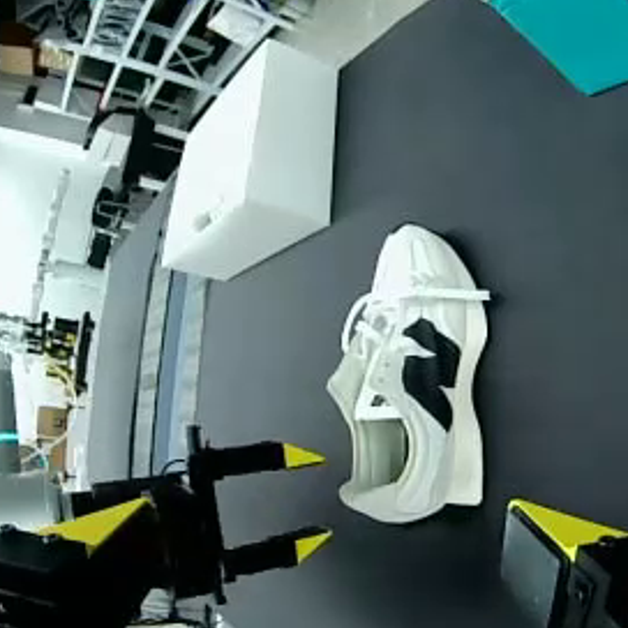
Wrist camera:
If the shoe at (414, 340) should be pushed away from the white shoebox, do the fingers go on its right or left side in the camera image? Left
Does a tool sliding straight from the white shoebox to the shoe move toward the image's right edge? Yes
